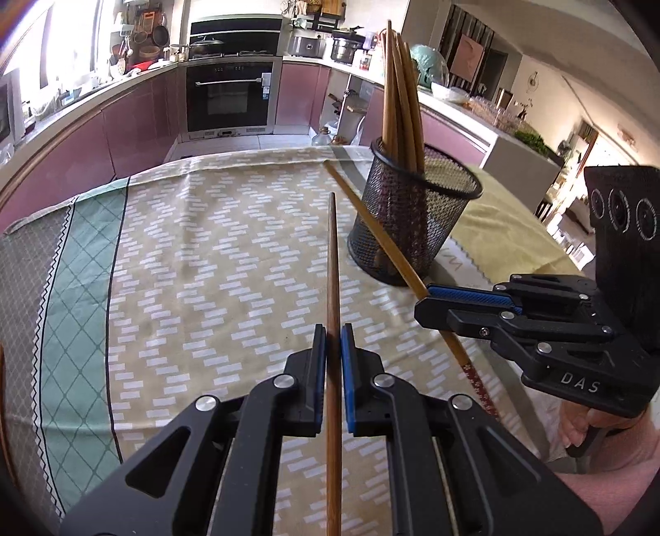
Which is closer to the camera if you compare the spot at pixel [288, 441] and the spot at pixel [451, 183]?
Answer: the spot at pixel [288, 441]
Can you tell how far the spot at pixel [520, 158] is from the camera?
Answer: roughly 24.8 inches
Tell me the distance between the camera and the spot at pixel [293, 409].
Answer: roughly 2.8 inches
What is the distance between the camera and the spot at pixel [246, 257]?
Answer: roughly 7.8 inches
Between the spot at pixel [293, 409] and the spot at pixel [451, 183], what's the distance?
Answer: roughly 7.8 inches
Range to the spot at pixel [253, 323]?
Answer: roughly 6.4 inches
